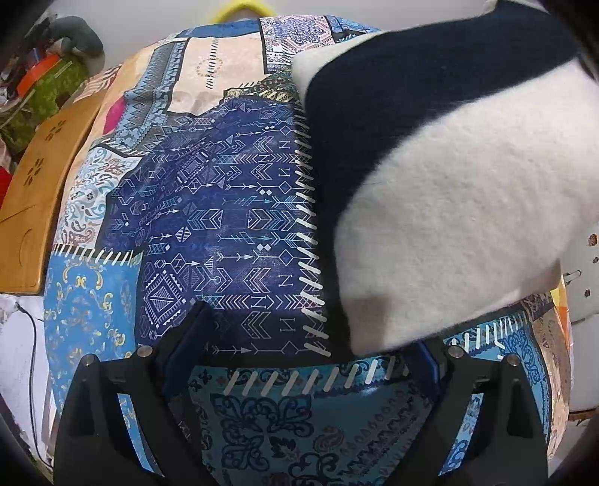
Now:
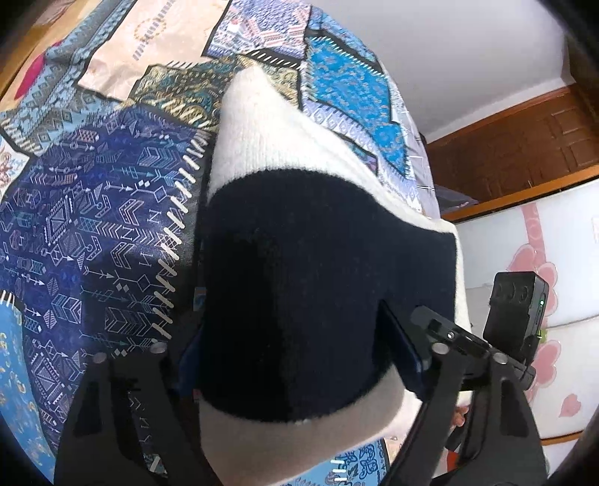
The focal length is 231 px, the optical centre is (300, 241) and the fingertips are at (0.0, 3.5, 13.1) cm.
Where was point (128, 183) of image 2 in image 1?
[255, 130]
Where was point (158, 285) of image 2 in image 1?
[299, 188]
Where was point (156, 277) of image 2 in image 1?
[295, 182]
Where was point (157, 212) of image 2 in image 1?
[286, 141]
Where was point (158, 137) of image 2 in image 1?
[268, 105]
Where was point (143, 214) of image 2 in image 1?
[275, 144]
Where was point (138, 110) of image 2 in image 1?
[241, 99]
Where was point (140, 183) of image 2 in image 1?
[266, 128]
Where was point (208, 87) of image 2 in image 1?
[285, 84]
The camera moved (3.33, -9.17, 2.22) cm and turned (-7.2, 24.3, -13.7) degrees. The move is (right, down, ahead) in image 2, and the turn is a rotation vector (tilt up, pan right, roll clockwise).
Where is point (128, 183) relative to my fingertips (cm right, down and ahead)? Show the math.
Match in image 1: (255, 130)
Lens distortion: large, but it has little effect on this depth
With the camera's turn undone = (255, 130) rotated by (7.2, -24.3, 13.7) degrees = (171, 44)
Shift in y = 44 − 183 = -139 px
Pixels from centre = 44 − 241 = -197 px
Depth = (focal length × move down − pixels from centre × move ahead) / shift = (231 × (-9.17) − (-197) × 2.22) / (-139) = (-2118.27 − (-437.34)) / (-139) = -1680.93 / (-139) = 12.1 cm
Right of the camera ≈ -11.7 cm
Down from the camera ≈ -3.9 cm
Offset = (right, down, depth) − fingertips = (-11.7, -3.9, 12.1) − (0.0, 3.5, 13.1) = (-11.7, -7.4, -1.0) cm
Between the fingers? no
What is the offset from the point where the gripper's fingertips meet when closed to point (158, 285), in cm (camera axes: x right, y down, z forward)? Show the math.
Match in image 1: (299, 188)
Lens distortion: large, but it has little effect on this depth
With the camera's turn undone = (299, 188) rotated by (7.2, -24.3, 13.7) degrees = (212, 139)
Shift in y = 139 − 285 = -146 px
Pixels from centre = 139 − 241 = -102 px
Depth = (focal length × move down − pixels from centre × move ahead) / shift = (231 × (-9.17) − (-102) × 2.22) / (-146) = (-2118.27 − (-226.44)) / (-146) = -1891.83 / (-146) = 13.0 cm
Right of the camera ≈ -9.4 cm
Down from the camera ≈ 2.9 cm
Offset = (right, down, depth) − fingertips = (-9.4, 2.9, 13.0) − (0.0, 3.5, 13.1) = (-9.4, -0.6, -0.1) cm
Between the fingers? no
